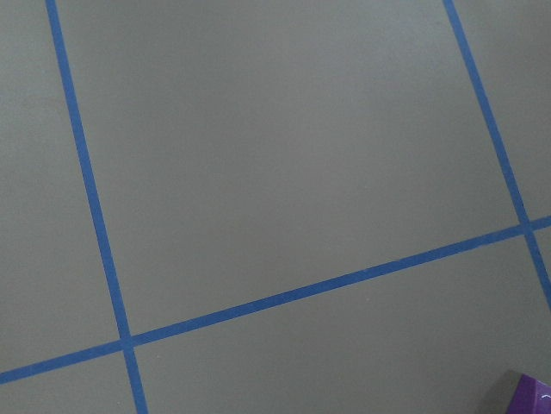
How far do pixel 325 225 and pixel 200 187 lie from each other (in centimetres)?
12.7

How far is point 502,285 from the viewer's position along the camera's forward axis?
1.272ft

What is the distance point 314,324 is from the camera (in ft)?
1.245

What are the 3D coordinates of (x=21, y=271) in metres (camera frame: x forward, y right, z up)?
(0.378, -0.241, -0.059)

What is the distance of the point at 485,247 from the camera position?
391mm

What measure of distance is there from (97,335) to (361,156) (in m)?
0.305

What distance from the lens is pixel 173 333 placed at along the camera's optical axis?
375 millimetres

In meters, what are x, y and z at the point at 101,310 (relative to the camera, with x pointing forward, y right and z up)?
(0.376, -0.164, -0.094)

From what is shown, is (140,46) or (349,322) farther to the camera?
(140,46)

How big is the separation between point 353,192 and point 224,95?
162mm

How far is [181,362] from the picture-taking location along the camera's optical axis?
373mm

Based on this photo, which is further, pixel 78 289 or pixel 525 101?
pixel 525 101

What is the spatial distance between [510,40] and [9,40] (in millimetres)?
517

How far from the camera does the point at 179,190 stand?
1.281ft

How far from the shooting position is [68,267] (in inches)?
14.95

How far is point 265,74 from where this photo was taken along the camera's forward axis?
40.6cm

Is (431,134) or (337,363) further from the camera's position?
(431,134)

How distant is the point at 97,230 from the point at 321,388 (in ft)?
0.849

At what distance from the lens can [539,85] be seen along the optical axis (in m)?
0.412

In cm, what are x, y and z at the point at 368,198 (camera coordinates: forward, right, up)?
(39.4, 9.1, 1.0)

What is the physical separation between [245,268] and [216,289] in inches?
1.33
